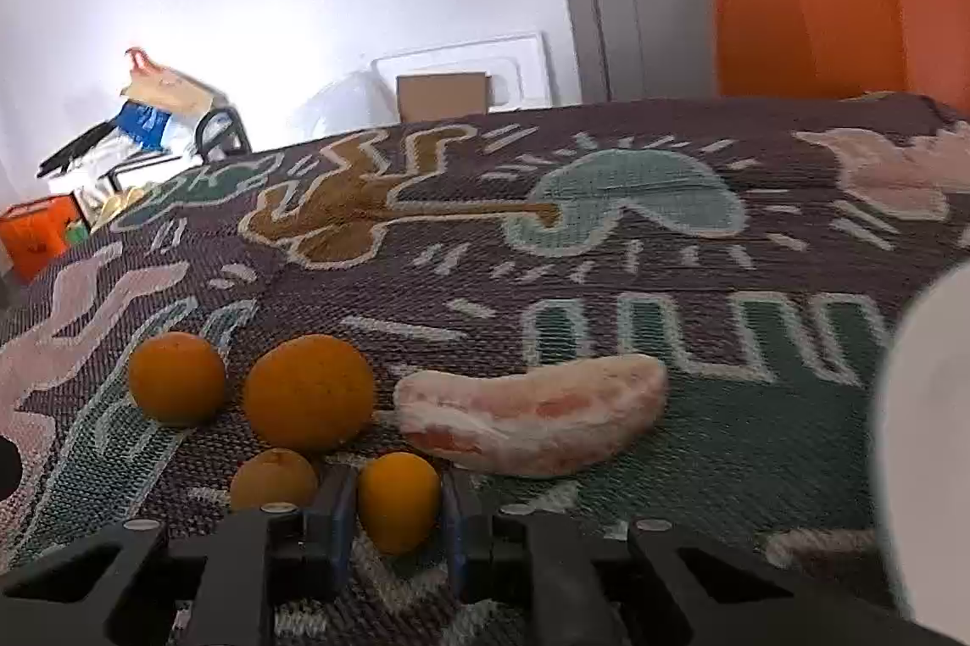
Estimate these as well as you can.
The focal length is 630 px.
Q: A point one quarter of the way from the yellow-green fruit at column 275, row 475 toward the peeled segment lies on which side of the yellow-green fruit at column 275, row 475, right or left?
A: right
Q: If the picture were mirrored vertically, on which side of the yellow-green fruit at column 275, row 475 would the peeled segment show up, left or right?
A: right
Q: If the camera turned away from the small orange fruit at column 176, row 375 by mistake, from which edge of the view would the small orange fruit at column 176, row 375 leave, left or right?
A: left
